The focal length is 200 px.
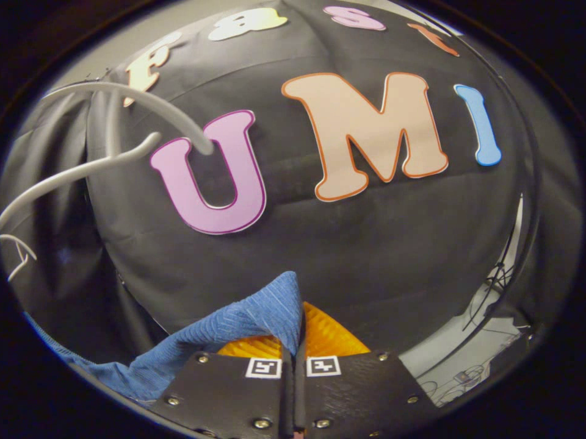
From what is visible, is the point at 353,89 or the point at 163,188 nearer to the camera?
the point at 353,89

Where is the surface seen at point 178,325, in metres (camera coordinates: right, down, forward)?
(-0.392, 0.407, 0.489)

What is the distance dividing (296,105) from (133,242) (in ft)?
1.927

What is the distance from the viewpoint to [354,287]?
0.448 m

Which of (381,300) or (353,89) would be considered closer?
(353,89)

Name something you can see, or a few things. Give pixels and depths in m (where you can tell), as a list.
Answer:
- cloth [242, 327]: 0.091 m
- hanger [102, 161]

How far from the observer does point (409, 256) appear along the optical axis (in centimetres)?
42.5

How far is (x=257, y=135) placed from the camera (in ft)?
1.170

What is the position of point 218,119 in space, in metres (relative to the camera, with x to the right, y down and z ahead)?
(-0.159, -0.244, 0.346)

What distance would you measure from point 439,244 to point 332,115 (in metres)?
0.445

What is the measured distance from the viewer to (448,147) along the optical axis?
1.102 ft

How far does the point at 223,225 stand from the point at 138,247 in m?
0.300

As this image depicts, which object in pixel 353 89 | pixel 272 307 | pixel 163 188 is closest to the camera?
pixel 272 307

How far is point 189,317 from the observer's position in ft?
1.552

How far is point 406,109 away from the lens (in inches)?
12.34

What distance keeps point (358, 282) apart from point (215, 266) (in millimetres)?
354

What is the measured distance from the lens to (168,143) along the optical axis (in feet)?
1.207

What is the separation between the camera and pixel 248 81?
320 mm
